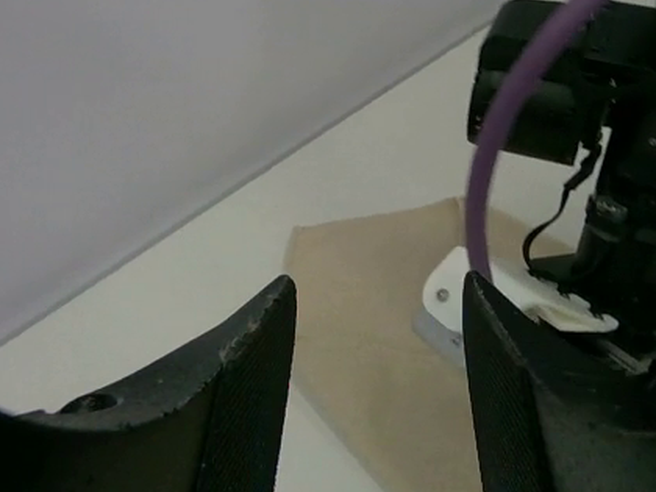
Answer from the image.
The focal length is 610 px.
Is the surface at (342,196) further back in the scene than the surface at (283,367)?
Answer:
yes
Give me the range from the camera to the surface at (366,322). Report lengths in centimeters.
Answer:
about 48.0 cm
What's the depth of the surface at (491,394) in this frame? Report lengths in centimeters.
Answer:
about 11.0 cm
Is it more than 40 cm from the camera to the surface at (508,250)?
Answer:
yes
How distant is the surface at (366,322) from the surface at (36,125)? Report lengths in centimeters.
Answer:
about 34.5 cm
The surface at (213,142) or the surface at (36,125), farther from camera?
Answer:
the surface at (213,142)
